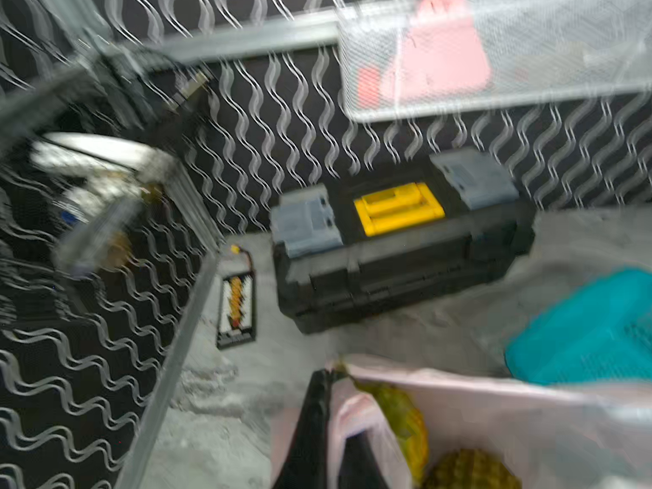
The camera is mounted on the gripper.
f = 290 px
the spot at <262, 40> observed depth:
0.406 metres
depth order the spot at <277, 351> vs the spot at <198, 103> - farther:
the spot at <277, 351>
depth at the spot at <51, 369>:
0.346 metres
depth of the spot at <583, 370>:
0.420 metres
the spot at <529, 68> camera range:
0.314 metres
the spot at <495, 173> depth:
0.434 metres
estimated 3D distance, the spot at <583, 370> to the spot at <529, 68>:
0.404 metres
